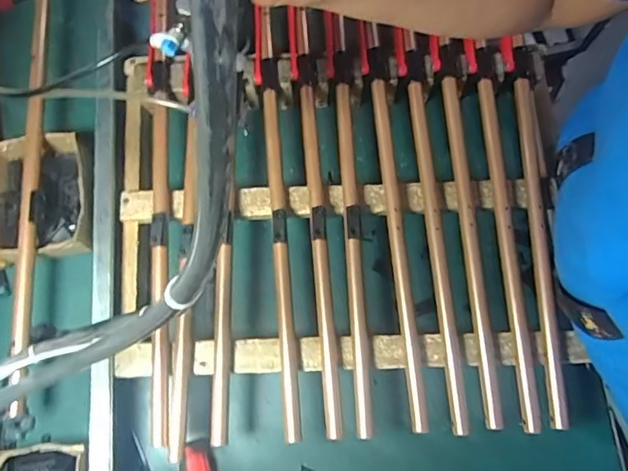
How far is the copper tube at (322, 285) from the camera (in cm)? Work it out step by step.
Edges: (308, 85), (335, 440)
Actual size ≈ 37.1 cm
Size in pixels = √((335 − 308)² + (440 − 85)²) = 356 px
Focal length ≈ 510 px
Distance from the camera = focal length × actual size ÷ size in pixels = 510 × 37.1 ÷ 356 = 53.1 cm
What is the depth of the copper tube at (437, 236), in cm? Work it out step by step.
Edges: (415, 82), (462, 435)
Actual size ≈ 37.4 cm
Size in pixels = √((462 − 415)² + (435 − 82)²) = 356 px
Distance from the camera = focal length × actual size ÷ size in pixels = 510 × 37.4 ÷ 356 = 53.6 cm
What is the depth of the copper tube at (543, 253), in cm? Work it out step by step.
Edges: (523, 78), (562, 429)
Actual size ≈ 37.3 cm
Size in pixels = √((562 − 523)² + (429 − 78)²) = 353 px
Distance from the camera = focal length × actual size ÷ size in pixels = 510 × 37.3 ÷ 353 = 53.9 cm
